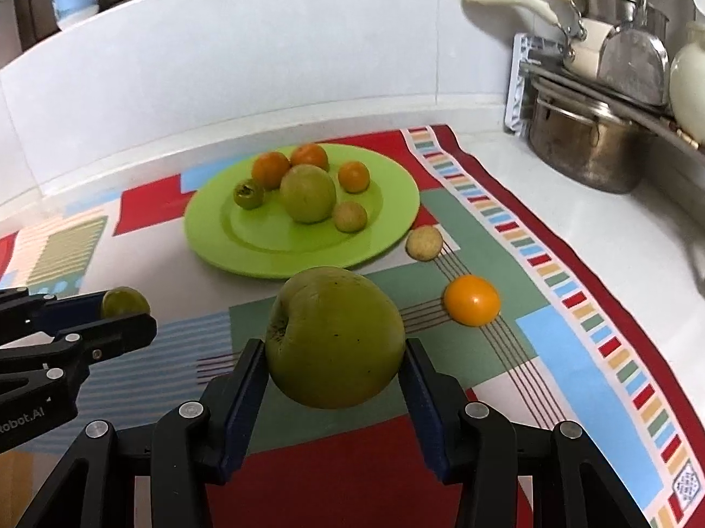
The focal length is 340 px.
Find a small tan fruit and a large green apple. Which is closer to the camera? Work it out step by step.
Small tan fruit: pixel (425, 242), depth ≈ 24.5 cm
Large green apple: pixel (335, 337), depth ≈ 9.3 cm
Compare the depths: 9.3 < 24.5
Answer: large green apple
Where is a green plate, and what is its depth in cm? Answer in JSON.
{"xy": [383, 246], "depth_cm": 24.2}
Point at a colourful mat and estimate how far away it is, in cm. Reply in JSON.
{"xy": [573, 317], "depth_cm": 19.9}
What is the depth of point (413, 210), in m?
0.274
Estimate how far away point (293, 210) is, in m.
0.279
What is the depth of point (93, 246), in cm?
30.5
